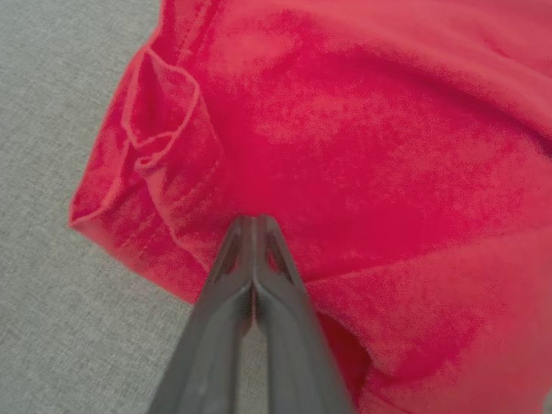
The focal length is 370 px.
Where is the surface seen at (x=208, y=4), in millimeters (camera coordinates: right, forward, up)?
(-23, 126, 70)

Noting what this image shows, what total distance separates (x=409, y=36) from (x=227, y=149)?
6.6cm

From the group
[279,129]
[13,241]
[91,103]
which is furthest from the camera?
[91,103]

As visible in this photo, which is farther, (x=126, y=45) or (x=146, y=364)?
(x=126, y=45)

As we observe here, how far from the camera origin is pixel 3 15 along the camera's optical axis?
20.6cm

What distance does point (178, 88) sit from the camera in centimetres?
11.2

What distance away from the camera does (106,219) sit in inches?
4.21

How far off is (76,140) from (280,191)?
111 millimetres

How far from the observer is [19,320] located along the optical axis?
13.9cm

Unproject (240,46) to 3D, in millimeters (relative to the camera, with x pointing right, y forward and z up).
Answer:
(-11, 119, 52)

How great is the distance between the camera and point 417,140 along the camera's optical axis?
0.369ft

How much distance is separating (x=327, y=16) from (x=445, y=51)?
0.125 feet

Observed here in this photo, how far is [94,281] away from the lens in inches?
5.60

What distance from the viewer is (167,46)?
0.12 metres

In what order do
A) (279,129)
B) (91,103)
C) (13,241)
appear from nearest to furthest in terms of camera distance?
(279,129), (13,241), (91,103)

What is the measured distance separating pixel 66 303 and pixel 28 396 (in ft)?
0.12

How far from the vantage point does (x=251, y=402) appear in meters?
0.12

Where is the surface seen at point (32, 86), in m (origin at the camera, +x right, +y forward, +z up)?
(-0.123, 0.181, 0.061)

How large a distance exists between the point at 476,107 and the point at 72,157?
16.3 cm

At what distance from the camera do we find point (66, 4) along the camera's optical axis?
20.5 centimetres

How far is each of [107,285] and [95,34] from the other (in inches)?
5.43

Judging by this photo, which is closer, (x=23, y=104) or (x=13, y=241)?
(x=13, y=241)

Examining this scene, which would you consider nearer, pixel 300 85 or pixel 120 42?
pixel 300 85
